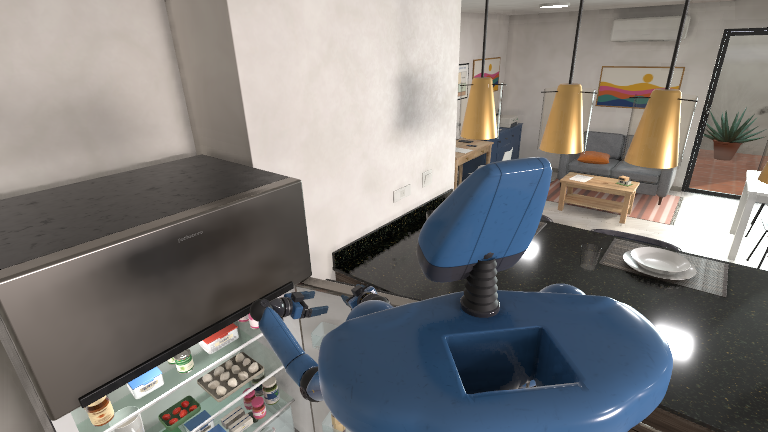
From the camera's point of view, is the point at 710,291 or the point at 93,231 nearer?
the point at 93,231

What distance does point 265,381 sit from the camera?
7.132 feet

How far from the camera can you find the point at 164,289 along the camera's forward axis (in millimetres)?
1304

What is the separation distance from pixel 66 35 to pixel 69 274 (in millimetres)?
1163

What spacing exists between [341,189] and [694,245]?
168.17 inches

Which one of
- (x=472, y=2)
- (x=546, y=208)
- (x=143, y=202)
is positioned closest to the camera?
(x=143, y=202)

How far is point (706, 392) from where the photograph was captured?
154.7 cm

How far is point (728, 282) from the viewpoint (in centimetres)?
222.5

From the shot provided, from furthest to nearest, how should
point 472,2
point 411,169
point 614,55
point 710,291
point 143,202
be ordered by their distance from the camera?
point 614,55, point 472,2, point 411,169, point 710,291, point 143,202

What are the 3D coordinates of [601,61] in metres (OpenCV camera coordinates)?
(3.278, -2.328, 6.174)

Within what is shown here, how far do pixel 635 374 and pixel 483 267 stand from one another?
29.4 cm

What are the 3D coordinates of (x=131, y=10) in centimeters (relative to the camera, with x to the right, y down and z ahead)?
(-112.9, -91.8, 183.1)

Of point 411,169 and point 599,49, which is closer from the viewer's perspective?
point 411,169

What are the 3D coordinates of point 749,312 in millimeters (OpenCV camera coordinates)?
(1768, 467, 1982)

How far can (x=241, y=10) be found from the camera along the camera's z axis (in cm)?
169.6

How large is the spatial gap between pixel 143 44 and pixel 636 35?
6.165 m

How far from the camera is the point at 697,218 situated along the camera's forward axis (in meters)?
5.185

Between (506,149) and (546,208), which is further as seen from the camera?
(506,149)

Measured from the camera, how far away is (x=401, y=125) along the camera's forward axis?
2.733 m

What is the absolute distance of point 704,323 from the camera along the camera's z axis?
1916mm

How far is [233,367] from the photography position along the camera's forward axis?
6.726 feet

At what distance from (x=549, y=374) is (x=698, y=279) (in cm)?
206.7

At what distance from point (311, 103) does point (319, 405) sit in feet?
5.008
